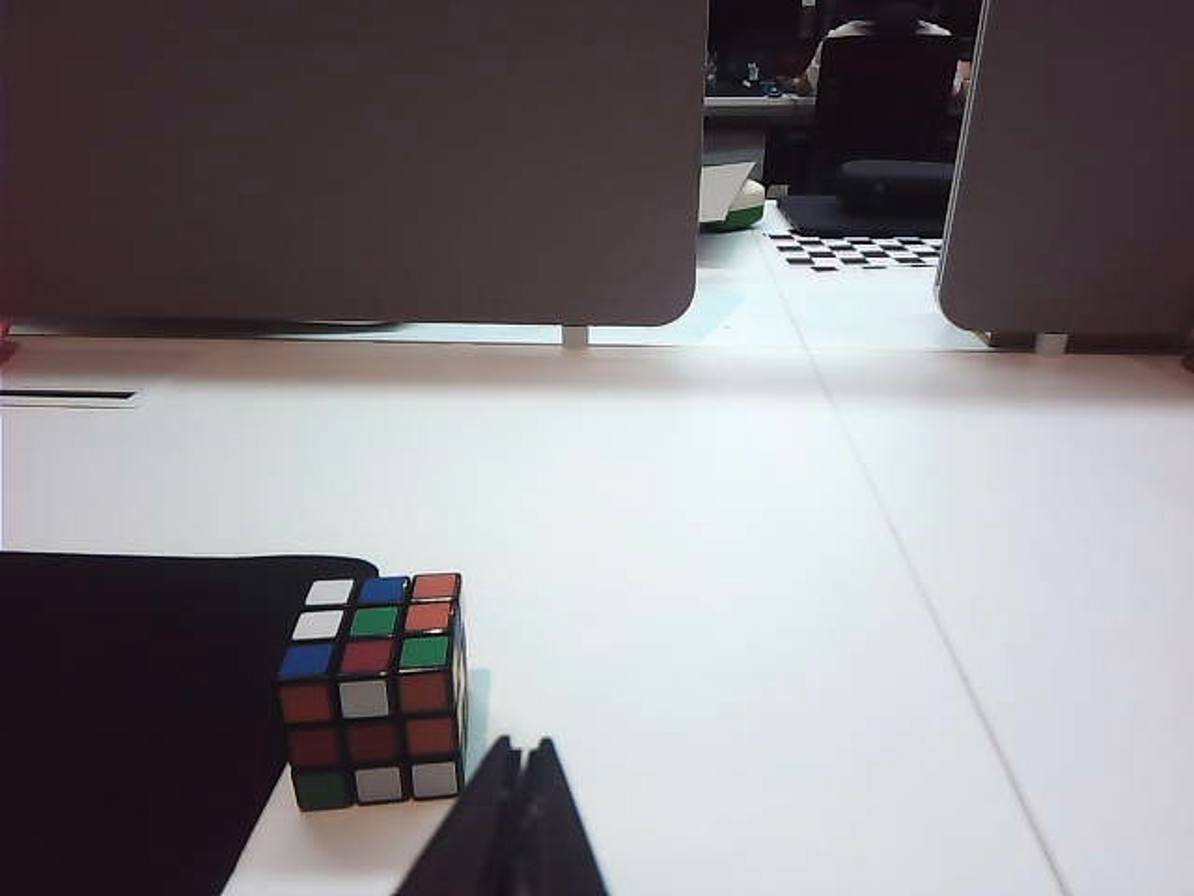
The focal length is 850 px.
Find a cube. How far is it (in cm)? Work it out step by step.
Position in the image: (370, 672)
Edge pixels: (364, 581), (380, 801)
Size in pixels = √((380 - 364)² + (801 - 581)²) = 221 px
Physical size ≈ 7.6 cm
Distance from the camera = focal length × physical size / size in pixels = 850 × 7.6 / 221 = 29.2 cm
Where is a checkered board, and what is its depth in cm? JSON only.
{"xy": [814, 252], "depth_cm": 104.8}
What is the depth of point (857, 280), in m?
0.930
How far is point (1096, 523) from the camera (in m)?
0.470
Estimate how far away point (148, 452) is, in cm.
55.0
